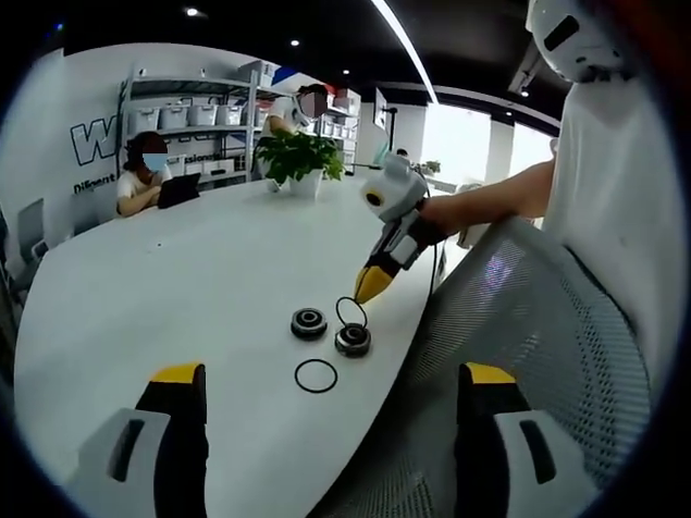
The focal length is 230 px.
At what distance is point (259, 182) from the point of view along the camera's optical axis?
4.258 feet

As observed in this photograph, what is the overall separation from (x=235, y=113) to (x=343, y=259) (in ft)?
8.226

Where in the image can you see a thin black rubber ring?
(350, 311)

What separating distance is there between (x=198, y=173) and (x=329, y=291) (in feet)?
3.088

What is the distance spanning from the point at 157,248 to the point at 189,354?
380mm

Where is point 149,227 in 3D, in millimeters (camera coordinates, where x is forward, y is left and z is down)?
(545, 641, -105)

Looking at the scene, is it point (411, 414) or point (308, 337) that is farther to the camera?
point (308, 337)

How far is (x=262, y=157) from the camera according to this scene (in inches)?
33.14

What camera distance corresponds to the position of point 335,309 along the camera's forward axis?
0.323m

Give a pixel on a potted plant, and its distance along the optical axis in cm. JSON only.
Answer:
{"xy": [303, 161], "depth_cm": 85.1}

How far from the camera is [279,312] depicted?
30.2 cm

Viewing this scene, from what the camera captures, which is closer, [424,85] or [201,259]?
[201,259]

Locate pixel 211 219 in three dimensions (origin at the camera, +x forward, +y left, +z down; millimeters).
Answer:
(633, 423, -128)

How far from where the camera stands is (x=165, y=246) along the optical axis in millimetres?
439

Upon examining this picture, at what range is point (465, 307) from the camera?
271mm

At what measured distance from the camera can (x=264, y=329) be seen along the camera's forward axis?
0.890 feet

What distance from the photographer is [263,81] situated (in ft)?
6.942

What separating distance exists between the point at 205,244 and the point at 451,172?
5.738m

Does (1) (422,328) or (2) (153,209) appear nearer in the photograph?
(1) (422,328)
